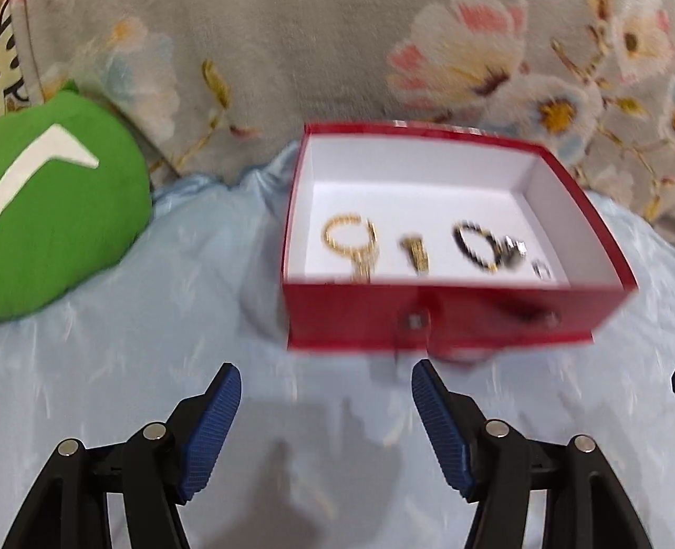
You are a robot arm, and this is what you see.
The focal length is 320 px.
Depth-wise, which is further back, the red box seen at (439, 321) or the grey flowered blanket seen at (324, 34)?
The grey flowered blanket, by depth.
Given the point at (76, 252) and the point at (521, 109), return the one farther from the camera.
The point at (521, 109), it's more distant.
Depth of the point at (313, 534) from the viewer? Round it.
It's roughly 16 cm from the lens.
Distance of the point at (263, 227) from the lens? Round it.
35 cm from the camera.
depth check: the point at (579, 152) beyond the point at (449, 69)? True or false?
True
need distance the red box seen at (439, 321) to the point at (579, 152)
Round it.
Somewhere around 44 cm.
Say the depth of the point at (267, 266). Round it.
About 32 cm from the camera.
